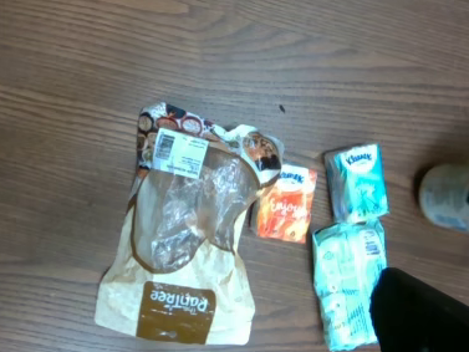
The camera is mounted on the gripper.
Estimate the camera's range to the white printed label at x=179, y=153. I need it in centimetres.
37.7 cm
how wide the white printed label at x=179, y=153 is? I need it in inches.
1.9 in
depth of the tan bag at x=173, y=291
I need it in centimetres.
37.5 cm
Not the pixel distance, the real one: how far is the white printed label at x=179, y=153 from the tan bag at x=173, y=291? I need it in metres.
0.128 m
